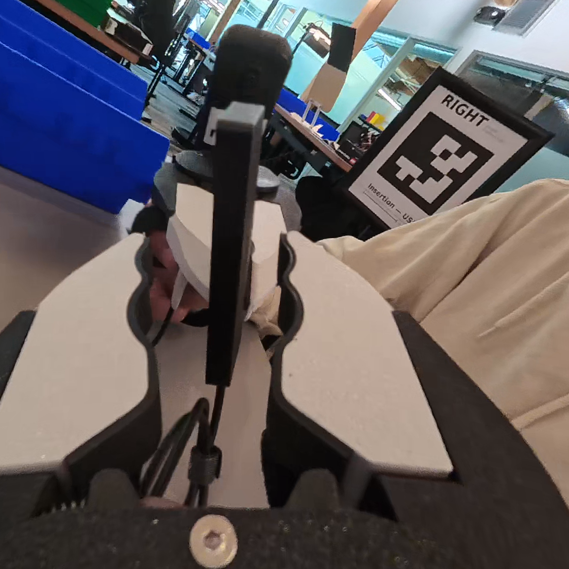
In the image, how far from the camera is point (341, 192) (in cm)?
93.2

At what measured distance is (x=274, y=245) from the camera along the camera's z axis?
0.205 metres

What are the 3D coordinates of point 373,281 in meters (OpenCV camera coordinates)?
(0.105, -0.005, 0.512)

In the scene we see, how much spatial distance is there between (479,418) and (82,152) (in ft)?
1.210

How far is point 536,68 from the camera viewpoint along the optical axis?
12.873ft

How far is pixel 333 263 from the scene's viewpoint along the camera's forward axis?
113mm

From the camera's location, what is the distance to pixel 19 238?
0.894 ft

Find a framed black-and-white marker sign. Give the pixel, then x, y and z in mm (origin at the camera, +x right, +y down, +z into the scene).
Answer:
(432, 161), at (288, -248, 843)

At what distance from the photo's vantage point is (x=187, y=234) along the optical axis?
186 mm

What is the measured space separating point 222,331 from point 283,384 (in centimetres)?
7.6

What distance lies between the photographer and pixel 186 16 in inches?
125.67

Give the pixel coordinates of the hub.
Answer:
[230,243]

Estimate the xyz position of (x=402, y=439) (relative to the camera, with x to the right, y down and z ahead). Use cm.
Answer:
(1.8, 2.5, 7.0)

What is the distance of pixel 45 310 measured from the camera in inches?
3.31
